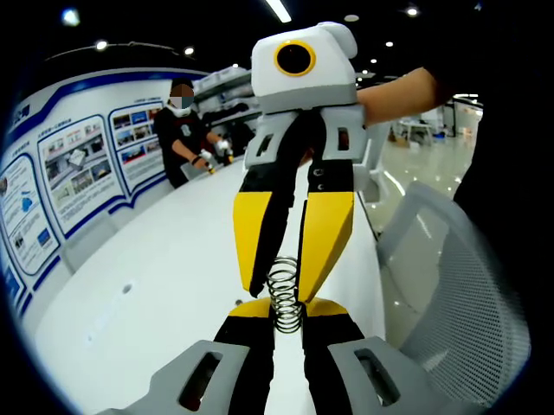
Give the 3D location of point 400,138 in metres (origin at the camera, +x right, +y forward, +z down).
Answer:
(3.308, 4.065, -2.045)

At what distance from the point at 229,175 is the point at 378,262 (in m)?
1.05

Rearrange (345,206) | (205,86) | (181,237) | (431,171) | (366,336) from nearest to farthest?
(345,206) → (366,336) → (181,237) → (205,86) → (431,171)

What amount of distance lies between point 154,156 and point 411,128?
6.09 metres

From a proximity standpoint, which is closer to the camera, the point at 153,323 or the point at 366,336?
the point at 366,336

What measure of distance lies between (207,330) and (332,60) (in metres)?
0.38

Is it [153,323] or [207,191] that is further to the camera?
[207,191]

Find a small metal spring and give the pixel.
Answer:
(285, 295)

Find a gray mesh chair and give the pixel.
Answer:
[459,286]

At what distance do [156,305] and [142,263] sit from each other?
0.22 meters

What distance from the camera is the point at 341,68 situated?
0.294 ft

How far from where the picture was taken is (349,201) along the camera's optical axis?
7.3cm

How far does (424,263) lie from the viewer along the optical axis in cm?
22.1

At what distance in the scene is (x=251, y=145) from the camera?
0.12m

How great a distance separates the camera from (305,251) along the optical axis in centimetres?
7.1

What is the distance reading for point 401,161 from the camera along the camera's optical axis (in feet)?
10.08

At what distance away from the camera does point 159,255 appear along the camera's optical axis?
46.6cm

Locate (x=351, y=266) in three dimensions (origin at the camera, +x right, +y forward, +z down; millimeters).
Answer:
(133, 322, 105)

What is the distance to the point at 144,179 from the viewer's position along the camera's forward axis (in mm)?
1848
